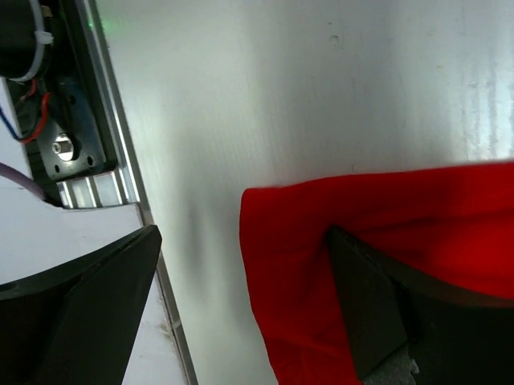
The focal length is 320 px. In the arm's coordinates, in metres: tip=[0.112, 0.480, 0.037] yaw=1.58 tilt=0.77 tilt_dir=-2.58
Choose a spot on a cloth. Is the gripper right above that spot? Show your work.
Cloth: at (443, 220)
Going straight down, the gripper lands at: (255, 225)
Gap right in the image: about 0.082 m
Gap up in the image: about 0.014 m
Image right, in the arm's axes = (cos(yaw), sin(yaw)) = (cos(1.58), sin(1.58)) = (-0.009, 1.000)
Image up, in the arm's axes = (-sin(yaw), cos(yaw)) = (-1.000, -0.009)
Move = gap right * image right + gap up * image up = 0.082 * (-0.009, 1.000) + 0.014 * (-1.000, -0.009) = (-0.015, 0.082) m
Goal = tip + move = (0.112, 0.480) + (-0.015, 0.082) = (0.097, 0.562) m
Distance to move = sqrt((-0.015)^2 + 0.082^2) = 0.083 m
Lined up (within 0.02 m)? 0.083 >= 0.02, so no
